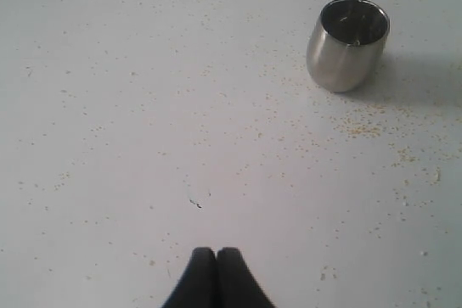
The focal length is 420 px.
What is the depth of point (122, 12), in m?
0.532
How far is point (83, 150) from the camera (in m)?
0.433
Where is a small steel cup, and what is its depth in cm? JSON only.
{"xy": [345, 47], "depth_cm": 39.4}
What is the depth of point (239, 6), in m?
0.530
